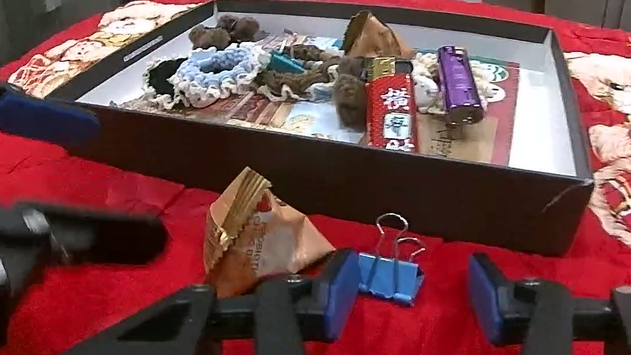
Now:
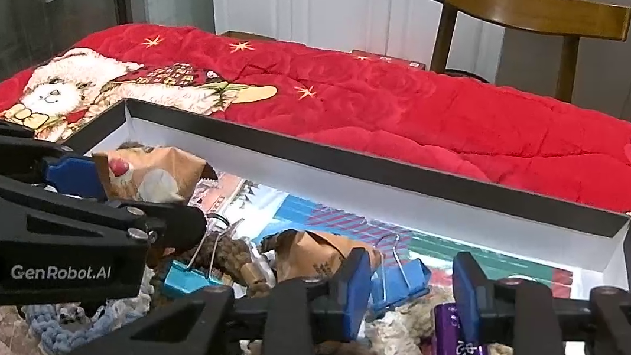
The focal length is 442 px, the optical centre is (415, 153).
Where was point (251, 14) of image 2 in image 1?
hidden
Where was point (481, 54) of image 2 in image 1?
hidden
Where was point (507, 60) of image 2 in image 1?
hidden
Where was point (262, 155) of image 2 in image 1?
[319, 17]
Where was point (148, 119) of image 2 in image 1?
[232, 11]
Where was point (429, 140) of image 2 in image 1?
hidden
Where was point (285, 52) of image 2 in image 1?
out of view
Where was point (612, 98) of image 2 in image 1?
hidden
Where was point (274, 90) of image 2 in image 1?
hidden
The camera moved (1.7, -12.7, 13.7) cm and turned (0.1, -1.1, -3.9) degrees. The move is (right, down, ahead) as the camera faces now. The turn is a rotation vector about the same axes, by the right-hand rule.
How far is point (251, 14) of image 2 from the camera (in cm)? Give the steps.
In image 1: hidden, so can't triangulate
Estimated depth ≈ 182.2 cm
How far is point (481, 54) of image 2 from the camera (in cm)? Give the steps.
In image 1: hidden, so can't triangulate
Estimated depth ≈ 157.0 cm
